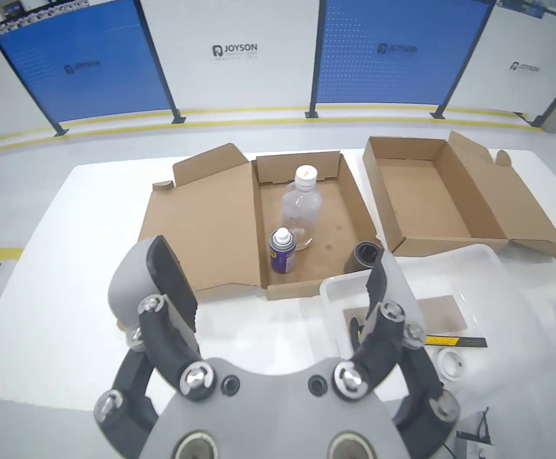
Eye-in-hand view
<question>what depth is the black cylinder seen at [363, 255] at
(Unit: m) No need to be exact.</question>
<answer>0.4</answer>
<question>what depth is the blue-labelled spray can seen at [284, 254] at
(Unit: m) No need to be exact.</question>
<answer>0.3</answer>
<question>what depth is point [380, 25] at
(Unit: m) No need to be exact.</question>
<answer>1.6</answer>
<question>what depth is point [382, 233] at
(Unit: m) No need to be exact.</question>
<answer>0.5</answer>
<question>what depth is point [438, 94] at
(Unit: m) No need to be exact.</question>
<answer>2.1</answer>
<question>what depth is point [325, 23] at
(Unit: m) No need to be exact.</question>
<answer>1.6</answer>
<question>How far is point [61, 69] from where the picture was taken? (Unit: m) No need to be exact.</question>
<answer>1.8</answer>
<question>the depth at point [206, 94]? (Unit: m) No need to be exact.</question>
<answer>2.1</answer>
